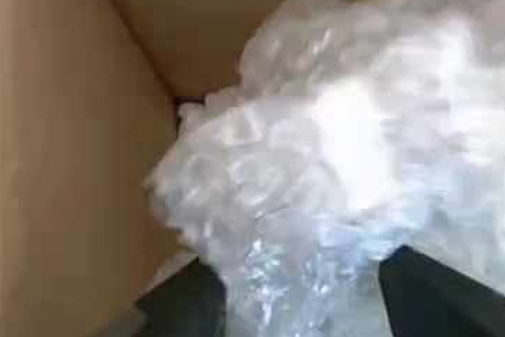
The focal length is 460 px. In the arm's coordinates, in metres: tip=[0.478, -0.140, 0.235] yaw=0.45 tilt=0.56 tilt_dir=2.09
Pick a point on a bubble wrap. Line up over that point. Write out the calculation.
Bubble wrap: pixel (284, 189)
Going straight down, the gripper lands at: (307, 270)
Offset right in the image ≈ -0.006 m
Offset up in the image ≈ 0.016 m
Image right, in the arm's axes = (cos(yaw), sin(yaw)) = (cos(0.45), sin(0.45)) = (0.900, 0.435)
Image up, in the arm's axes = (-sin(yaw), cos(yaw)) = (-0.435, 0.900)
Move = offset right * image right + offset up * image up = -0.006 * (0.900, 0.435) + 0.016 * (-0.435, 0.900) = (-0.012, 0.012) m
New position = tip + move = (0.478, -0.140) + (-0.012, 0.012) = (0.466, -0.128) m
Distance to move = sqrt((-0.012)^2 + 0.012^2) = 0.017 m
Lined up before moving (within 0.02 m)? 0.017 < 0.02, so yes
